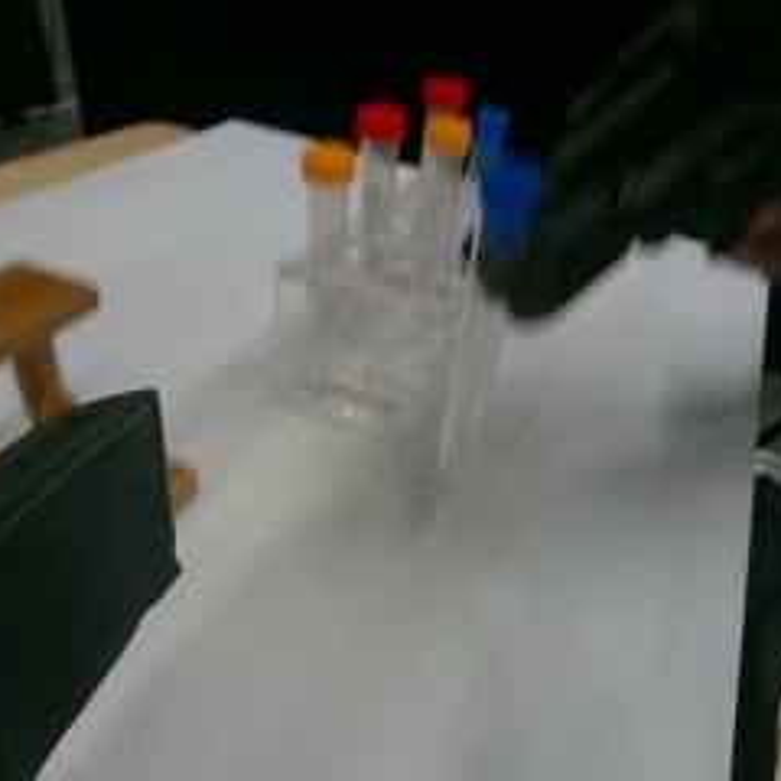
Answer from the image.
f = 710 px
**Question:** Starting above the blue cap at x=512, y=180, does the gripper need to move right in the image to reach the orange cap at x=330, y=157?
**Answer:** No.

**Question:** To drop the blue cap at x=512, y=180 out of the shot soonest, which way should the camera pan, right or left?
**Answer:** Left.

